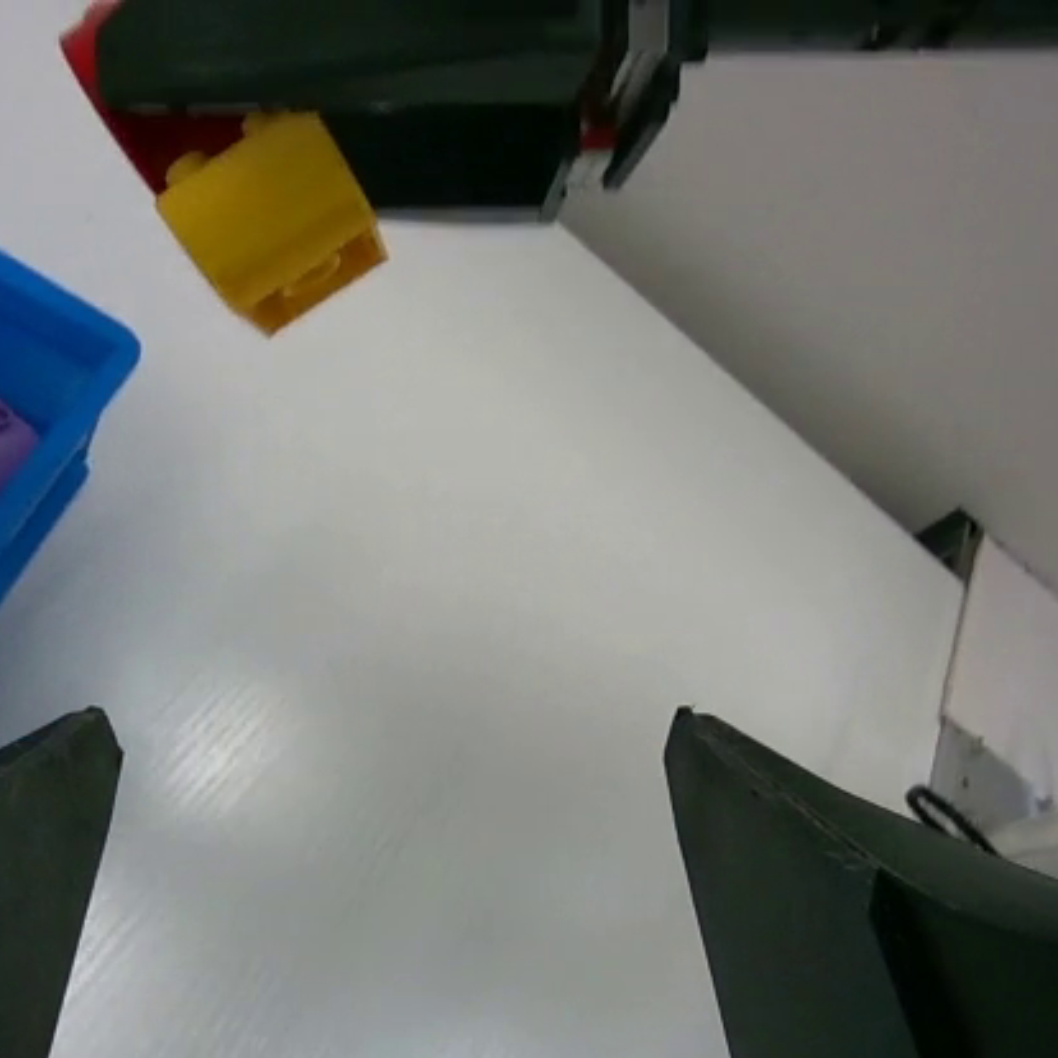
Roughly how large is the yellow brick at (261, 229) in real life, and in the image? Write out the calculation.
Actual size: about 3.1 cm
Edges: (200, 270), (349, 172)
Apparent size = sqrt((349 - 200)^2 + (270 - 172)^2) = 178 px
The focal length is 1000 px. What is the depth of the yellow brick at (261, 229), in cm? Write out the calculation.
Depth = focal length * actual size / apparent size = 1000 * 3.1 / 178 = 17.4 cm
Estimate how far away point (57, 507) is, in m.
0.40
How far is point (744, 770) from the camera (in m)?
0.12
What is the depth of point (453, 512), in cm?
51.7
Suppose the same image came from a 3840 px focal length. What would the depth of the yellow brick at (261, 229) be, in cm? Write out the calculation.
Depth = focal length * actual size / apparent size = 3840 * 3.1 / 178 = 66.9 cm
